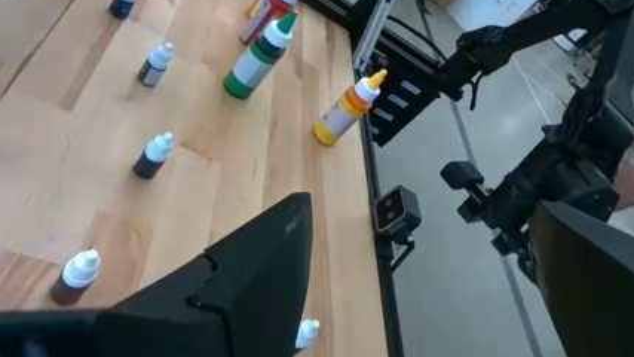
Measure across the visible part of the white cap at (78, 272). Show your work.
Real size ~ 2.5 cm
Edges: (67, 284), (99, 253)
Apparent size = sqrt((99 - 67)**2 + (284 - 253)**2) = 45 px
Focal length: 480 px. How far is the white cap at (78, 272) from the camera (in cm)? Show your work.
Depth = focal length * real size / apparent size = 480 * 2.5 / 45 = 26.7 cm
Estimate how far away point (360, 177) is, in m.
0.554
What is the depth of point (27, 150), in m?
0.335
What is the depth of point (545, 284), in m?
0.097
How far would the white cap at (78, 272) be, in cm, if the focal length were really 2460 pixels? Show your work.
Depth = focal length * real size / apparent size = 2460 * 2.5 / 45 = 136.7 cm
